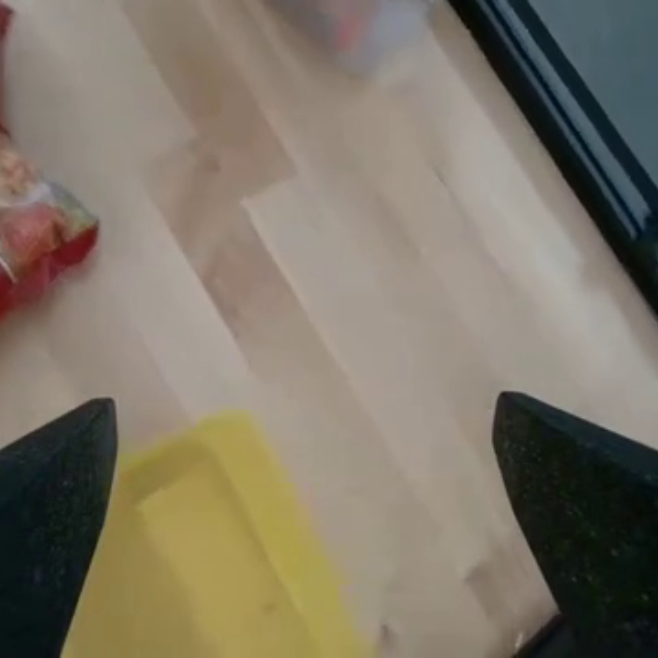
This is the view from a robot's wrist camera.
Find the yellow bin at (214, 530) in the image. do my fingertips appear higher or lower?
The fingertips are higher in the image.

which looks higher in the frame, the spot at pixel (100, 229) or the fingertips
In the frame, the spot at pixel (100, 229) appears higher than the fingertips.

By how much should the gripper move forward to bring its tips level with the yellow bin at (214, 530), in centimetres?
16.1 centimetres or so.

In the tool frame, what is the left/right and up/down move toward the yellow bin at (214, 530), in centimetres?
It's 2.8 centimetres to the left and 15.6 centimetres down in the gripper's frame.

